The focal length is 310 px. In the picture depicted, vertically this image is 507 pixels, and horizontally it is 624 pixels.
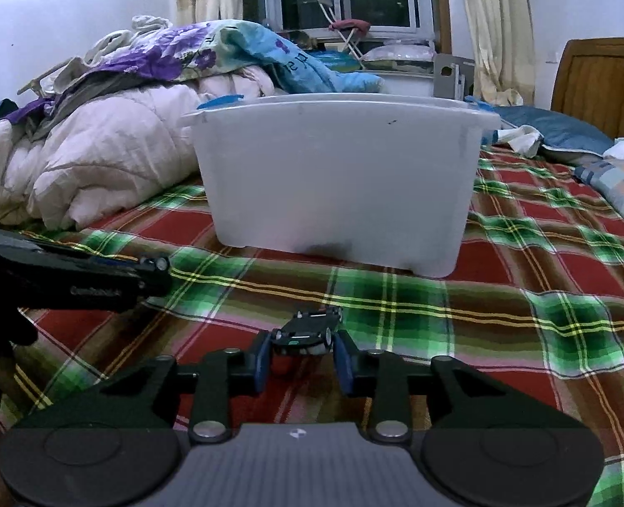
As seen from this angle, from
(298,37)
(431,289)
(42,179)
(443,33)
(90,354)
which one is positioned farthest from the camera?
(298,37)

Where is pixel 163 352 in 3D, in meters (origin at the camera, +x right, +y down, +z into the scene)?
(-0.099, 0.066, 0.184)

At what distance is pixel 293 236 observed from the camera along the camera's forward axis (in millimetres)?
279

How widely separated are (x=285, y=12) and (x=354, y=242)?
296.2 centimetres

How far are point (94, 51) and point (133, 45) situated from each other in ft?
0.386

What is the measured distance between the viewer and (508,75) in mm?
1430

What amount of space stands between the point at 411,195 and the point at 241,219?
0.514 feet

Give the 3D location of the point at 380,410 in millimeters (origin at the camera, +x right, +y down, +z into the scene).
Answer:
(16, 36, 63)

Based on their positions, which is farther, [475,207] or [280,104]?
[475,207]

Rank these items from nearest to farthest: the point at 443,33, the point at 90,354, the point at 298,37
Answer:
the point at 90,354 < the point at 443,33 < the point at 298,37

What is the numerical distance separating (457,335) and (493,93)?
1809mm

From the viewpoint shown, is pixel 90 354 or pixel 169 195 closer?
pixel 90 354

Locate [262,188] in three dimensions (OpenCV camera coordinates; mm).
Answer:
(-42, -56, 260)

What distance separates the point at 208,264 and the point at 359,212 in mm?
146

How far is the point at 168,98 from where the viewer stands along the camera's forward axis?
0.433m

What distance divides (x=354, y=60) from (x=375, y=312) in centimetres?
214.5

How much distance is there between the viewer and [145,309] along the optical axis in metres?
0.223

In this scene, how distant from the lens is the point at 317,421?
142 mm

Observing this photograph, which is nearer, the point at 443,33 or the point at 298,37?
the point at 443,33

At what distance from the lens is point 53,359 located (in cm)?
16.5

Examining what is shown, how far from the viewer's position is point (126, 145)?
38.2 cm

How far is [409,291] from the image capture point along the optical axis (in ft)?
0.753

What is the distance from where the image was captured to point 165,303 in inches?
9.06
